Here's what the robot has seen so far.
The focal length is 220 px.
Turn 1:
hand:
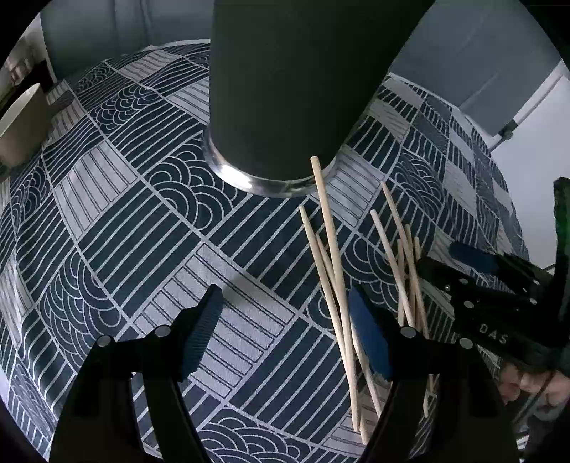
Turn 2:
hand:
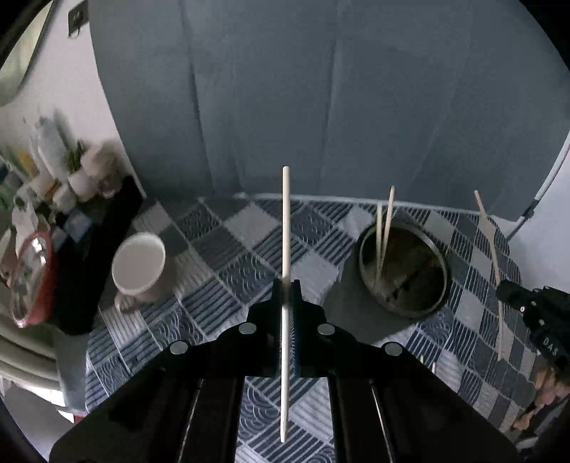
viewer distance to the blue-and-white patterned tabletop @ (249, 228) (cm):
39.5
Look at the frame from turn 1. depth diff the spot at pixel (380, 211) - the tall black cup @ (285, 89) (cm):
9.1
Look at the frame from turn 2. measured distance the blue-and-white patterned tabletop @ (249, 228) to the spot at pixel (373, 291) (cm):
27.5
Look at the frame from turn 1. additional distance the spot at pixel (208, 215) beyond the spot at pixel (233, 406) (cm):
4.1
